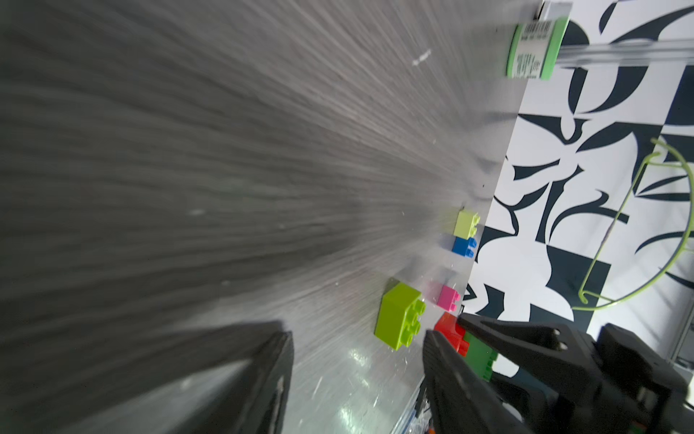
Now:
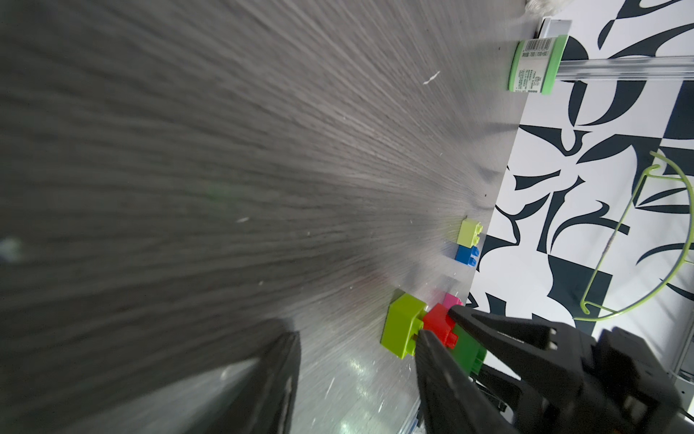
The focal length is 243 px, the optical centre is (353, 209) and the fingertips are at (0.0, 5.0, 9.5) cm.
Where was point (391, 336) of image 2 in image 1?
[385, 329]
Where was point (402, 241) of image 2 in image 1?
[394, 234]
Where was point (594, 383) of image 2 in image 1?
[607, 378]
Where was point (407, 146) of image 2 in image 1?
[396, 132]
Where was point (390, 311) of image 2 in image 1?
[383, 302]
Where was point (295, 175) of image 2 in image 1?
[262, 162]
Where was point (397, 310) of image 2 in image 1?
[390, 301]
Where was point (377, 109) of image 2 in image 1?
[359, 89]
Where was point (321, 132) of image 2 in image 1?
[291, 113]
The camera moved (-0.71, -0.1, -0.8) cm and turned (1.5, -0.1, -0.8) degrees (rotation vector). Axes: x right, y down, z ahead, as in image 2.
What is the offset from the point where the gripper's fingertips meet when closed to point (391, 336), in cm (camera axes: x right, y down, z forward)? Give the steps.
In image 1: (385, 329)
Lens distortion: small
Without the rotation = (385, 329) rotated by (-1.5, 0.1, 0.8) degrees = (384, 337)
Disparity in x = 384 - 391 = -7 px, too small to triangulate
Estimated depth ~ 17.8 cm
Right of the camera ~ 2.8 cm
Down from the camera ~ 8.8 cm
Offset = (right, down, depth) - fingertips = (2.8, 8.8, 17.8) - (0.0, 5.0, 9.5) = (2.8, 3.8, 8.3) cm
Between the fingers? no
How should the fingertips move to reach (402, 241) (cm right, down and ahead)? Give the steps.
In image 1: (394, 234)
Lens distortion: small
Without the rotation = (394, 234) rotated by (-1.5, 0.1, 0.8) degrees = (394, 241)
Disparity in x = 394 - 402 = -8 px, too small to triangulate
Estimated depth ~ 16.9 cm
Right of the camera ~ 3.5 cm
Down from the camera ~ 2.1 cm
Offset = (right, down, depth) - fingertips = (3.5, 2.1, 16.9) - (0.0, 5.0, 9.5) = (3.5, -2.9, 7.4) cm
Between the fingers? no
